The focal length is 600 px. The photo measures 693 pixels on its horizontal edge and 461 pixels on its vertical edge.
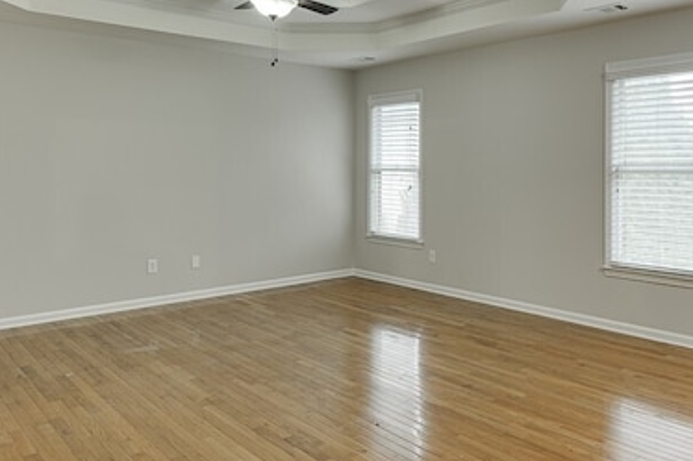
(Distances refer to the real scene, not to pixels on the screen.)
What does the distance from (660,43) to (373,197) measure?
3.92 metres

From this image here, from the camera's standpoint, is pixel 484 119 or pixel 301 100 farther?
pixel 301 100

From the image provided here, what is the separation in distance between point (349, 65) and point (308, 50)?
3.11 feet

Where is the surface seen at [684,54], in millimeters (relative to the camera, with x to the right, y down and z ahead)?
(2594, -1342, 4165)

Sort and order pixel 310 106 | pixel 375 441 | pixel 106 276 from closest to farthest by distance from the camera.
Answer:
pixel 375 441 < pixel 106 276 < pixel 310 106

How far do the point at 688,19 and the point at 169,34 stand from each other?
452 cm

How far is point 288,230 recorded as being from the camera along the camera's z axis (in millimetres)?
7239

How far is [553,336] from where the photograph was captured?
4803 millimetres

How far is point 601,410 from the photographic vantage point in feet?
10.9

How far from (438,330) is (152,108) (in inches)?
140

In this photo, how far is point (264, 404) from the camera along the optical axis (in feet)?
12.2

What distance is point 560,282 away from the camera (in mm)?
5286

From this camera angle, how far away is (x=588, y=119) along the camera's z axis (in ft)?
16.2

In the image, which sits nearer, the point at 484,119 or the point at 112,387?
the point at 112,387

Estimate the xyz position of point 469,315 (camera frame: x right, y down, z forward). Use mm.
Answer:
(1167, 789, 5585)

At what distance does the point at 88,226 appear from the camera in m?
6.01

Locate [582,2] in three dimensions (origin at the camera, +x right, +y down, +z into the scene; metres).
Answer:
(1.76, -1.70, 4.13)

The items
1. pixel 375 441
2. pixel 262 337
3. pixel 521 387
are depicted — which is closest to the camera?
pixel 375 441

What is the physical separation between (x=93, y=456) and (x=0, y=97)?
366cm

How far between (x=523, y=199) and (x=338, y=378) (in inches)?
102

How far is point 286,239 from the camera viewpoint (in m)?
7.24

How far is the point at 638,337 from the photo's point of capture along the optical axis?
4.64 metres

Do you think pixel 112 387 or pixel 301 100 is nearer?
pixel 112 387
